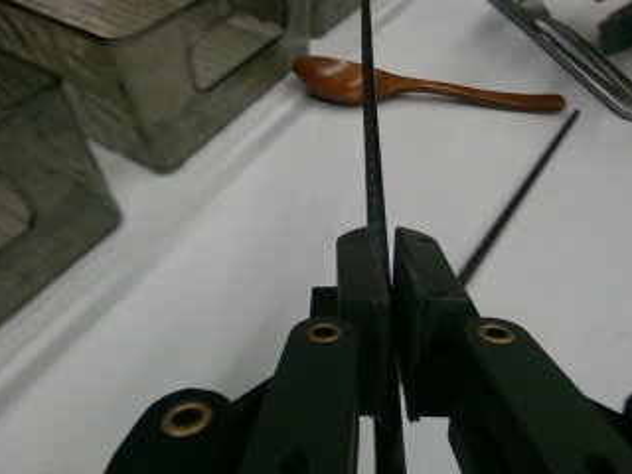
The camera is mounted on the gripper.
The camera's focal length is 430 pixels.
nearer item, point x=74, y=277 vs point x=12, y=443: Point x=12, y=443
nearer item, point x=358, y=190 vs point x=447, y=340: Point x=447, y=340
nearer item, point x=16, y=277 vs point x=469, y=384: Point x=469, y=384
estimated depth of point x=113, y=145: 0.242m
